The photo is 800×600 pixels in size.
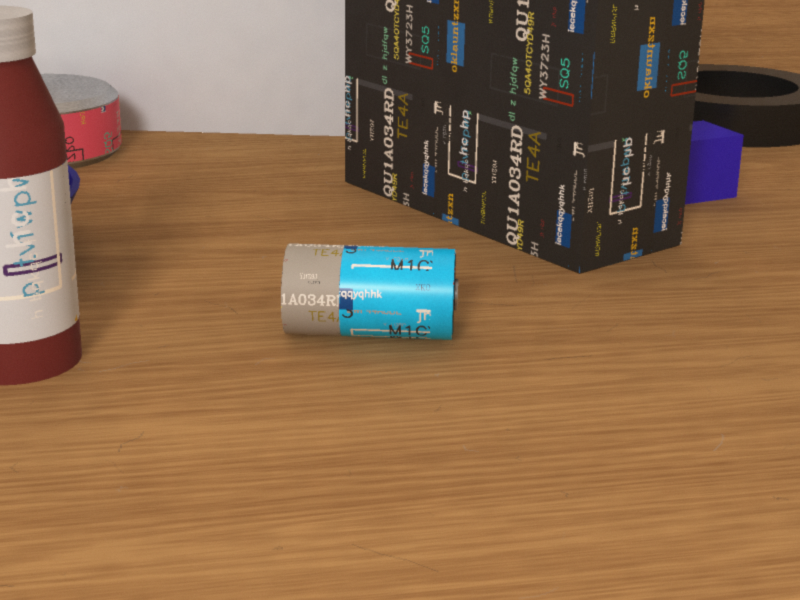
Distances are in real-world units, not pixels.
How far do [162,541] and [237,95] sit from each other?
17.32 inches

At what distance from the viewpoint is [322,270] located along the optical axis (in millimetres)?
469

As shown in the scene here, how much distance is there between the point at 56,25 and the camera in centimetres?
74.6

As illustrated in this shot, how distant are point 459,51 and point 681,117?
100 millimetres

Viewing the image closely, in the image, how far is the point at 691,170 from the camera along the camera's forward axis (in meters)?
0.640

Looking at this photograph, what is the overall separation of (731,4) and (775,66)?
0.293 metres

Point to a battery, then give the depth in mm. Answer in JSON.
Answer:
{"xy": [369, 291], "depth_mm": 467}

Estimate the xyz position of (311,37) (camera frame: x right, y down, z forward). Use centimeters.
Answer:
(-4.9, -14.6, 74.0)

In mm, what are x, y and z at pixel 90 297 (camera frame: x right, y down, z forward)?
(-121, -1, 519)

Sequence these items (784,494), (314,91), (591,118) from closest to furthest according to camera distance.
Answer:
(784,494) → (591,118) → (314,91)

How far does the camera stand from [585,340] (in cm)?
48.6

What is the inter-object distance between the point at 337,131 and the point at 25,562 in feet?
1.478

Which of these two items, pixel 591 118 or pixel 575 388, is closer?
pixel 575 388

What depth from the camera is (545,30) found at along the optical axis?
1.759 feet

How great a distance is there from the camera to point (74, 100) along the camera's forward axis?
679mm

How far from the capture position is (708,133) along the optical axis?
2.127 feet

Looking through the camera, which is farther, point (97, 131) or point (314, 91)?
point (314, 91)

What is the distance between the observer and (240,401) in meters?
0.435
